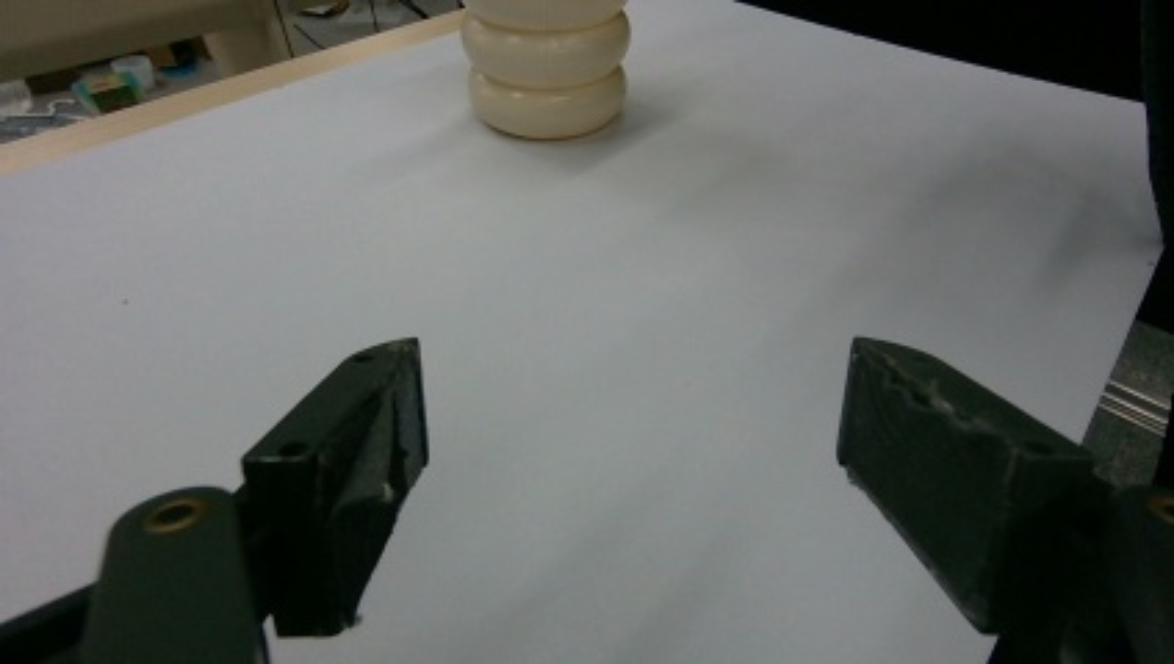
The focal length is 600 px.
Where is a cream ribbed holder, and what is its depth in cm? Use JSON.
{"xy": [544, 45], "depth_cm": 33.1}
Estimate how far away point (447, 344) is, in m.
0.257
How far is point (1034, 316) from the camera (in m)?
0.276
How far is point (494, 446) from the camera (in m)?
0.221
